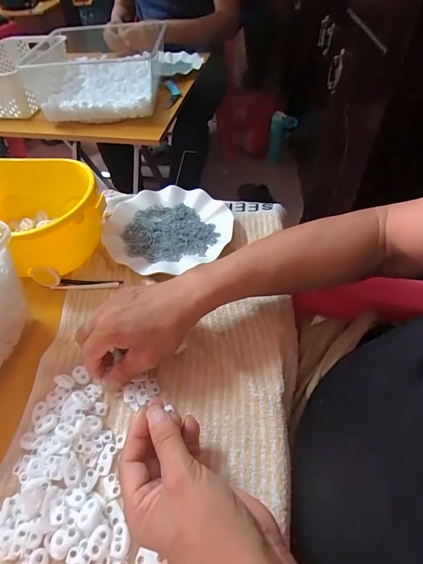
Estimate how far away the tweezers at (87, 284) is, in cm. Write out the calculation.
Edge pixels: (57, 284), (123, 284)
Physical size across the view: about 8.8 cm
Size in pixels = 123 - 57 = 66 px
Focal length: about 350 px
Distance = focal length * physical size / size in pixels = 350 * 8.8 / 66 = 46.7 cm
